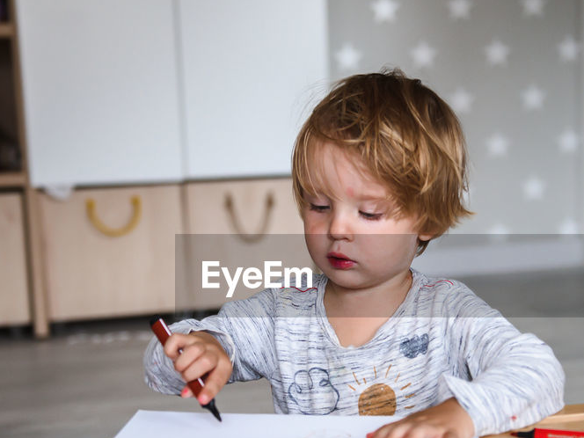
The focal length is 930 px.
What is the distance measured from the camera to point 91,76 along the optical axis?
2.58m

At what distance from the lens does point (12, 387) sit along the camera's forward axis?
2.15m

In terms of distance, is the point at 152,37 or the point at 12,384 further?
the point at 152,37

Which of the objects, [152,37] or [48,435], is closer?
[48,435]

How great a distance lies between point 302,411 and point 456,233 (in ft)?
8.33

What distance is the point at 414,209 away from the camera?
2.73 feet

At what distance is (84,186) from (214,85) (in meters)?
0.46

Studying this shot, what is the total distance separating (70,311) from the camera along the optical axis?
2.65m

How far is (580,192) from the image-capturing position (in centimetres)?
340

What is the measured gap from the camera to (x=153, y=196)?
2.65 m

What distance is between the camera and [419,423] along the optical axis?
56cm

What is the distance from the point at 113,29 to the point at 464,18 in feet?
4.27

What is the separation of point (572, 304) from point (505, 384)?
227cm

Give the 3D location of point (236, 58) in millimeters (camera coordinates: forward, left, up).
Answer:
(2635, 154, 447)

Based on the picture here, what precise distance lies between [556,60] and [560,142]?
295mm

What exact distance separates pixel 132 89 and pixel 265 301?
5.85 feet

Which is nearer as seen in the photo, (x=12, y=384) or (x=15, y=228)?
(x=12, y=384)

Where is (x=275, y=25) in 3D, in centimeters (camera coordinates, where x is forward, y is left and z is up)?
(264, 4, 54)

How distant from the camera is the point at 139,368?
7.40 ft

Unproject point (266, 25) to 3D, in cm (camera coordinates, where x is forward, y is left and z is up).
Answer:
(264, 7, 54)

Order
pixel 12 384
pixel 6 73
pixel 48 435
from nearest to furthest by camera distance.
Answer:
pixel 48 435, pixel 12 384, pixel 6 73

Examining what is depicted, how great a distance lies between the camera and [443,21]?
3.26 metres

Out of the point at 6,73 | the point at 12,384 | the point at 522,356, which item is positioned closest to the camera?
the point at 522,356
